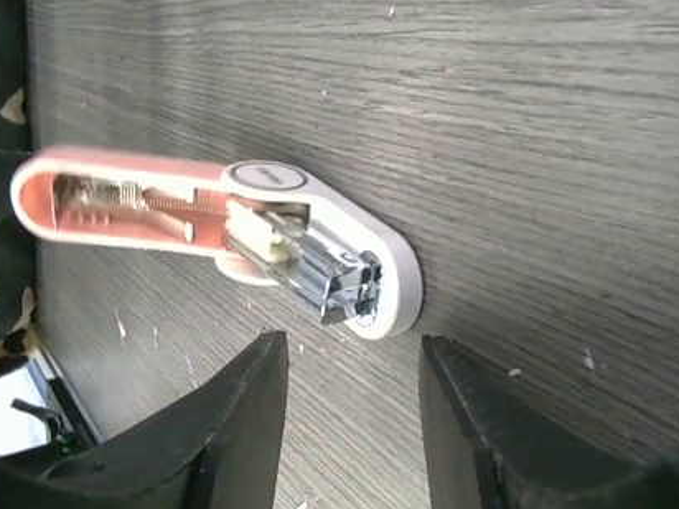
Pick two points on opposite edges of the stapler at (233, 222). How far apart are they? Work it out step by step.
Actual span ≈ 10.5 cm
Edges: (30, 160), (421, 280)
Apparent span = √((421 − 30)² + (280 − 160)²) = 409 px
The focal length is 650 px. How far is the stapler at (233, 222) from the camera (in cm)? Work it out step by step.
Depth = focal length × actual span / apparent span = 650 × 10.5 / 409 = 16.7 cm
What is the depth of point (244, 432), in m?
0.096
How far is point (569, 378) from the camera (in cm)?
12.3
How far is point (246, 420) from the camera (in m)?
0.098
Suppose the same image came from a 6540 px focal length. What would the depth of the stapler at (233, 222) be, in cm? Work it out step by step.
Depth = focal length × actual span / apparent span = 6540 × 10.5 / 409 = 167.9 cm
